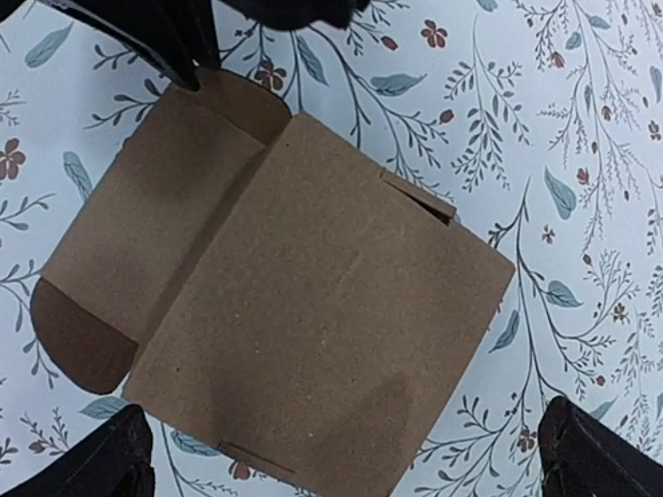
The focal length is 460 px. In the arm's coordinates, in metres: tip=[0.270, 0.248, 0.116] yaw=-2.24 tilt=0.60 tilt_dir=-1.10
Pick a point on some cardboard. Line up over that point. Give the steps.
Cardboard: pixel (292, 302)
Where the gripper would land: (304, 380)
Offset right in the picture ≈ -0.003 m
Offset up in the picture ≈ 0.025 m
Picture right, in the arm's axes = (cos(yaw), sin(yaw)) = (cos(-2.24), sin(-2.24)) = (-0.620, -0.784)
Picture up, in the arm's axes = (-sin(yaw), cos(yaw)) = (0.784, -0.620)
Move = offset right × picture right + offset up × picture up = -0.003 × (-0.620, -0.784) + 0.025 × (0.784, -0.620) = (0.021, -0.013) m
New position = tip + move = (0.270, 0.248) + (0.021, -0.013) = (0.291, 0.235) m
Distance to move = √(0.021² + (-0.013)²) = 0.025 m
Lined up already (within 0.02 m)? 0.025 ≥ 0.02, so no
